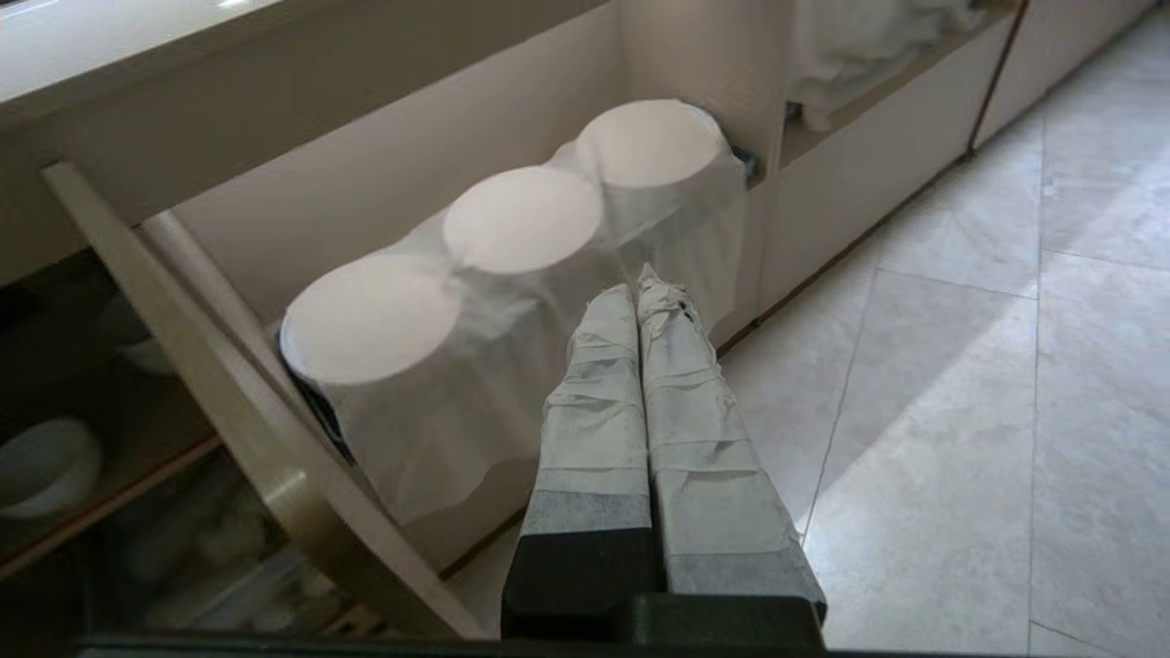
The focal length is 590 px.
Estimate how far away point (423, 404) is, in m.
0.798
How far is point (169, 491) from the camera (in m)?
0.931
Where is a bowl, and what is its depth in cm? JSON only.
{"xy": [46, 466], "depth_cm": 70.5}
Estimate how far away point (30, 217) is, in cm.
41.3
